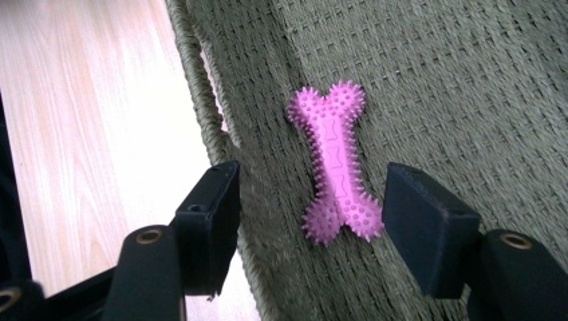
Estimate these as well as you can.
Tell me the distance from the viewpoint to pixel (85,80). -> The depth is 11.7 in.
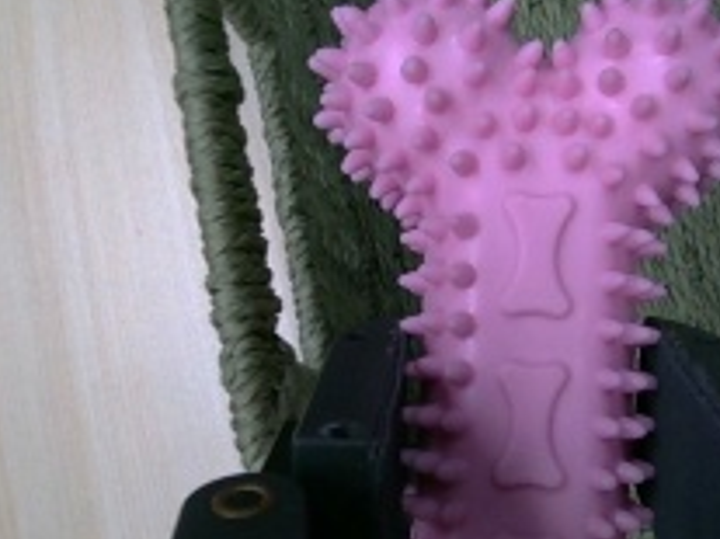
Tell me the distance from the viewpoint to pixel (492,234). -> The depth is 3.1 in.
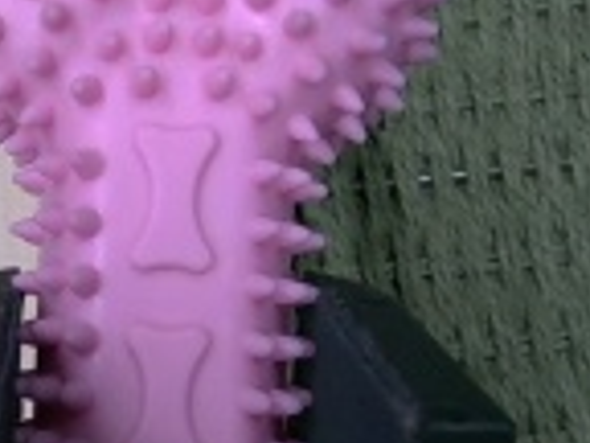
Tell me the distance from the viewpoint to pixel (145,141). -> The depth is 3.2 in.
